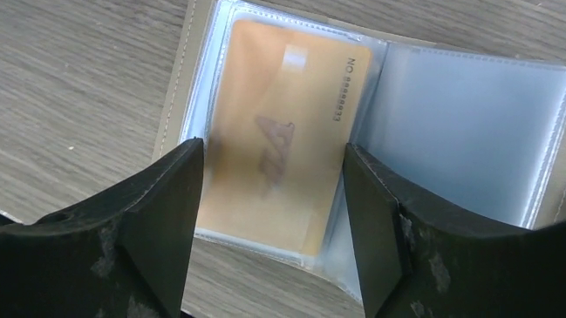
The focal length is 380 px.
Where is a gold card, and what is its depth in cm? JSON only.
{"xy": [293, 78], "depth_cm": 14.5}
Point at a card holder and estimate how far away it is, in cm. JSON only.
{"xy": [475, 121], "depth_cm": 11.4}
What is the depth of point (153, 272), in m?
0.09
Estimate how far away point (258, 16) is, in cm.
14.9
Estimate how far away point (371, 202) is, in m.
0.10
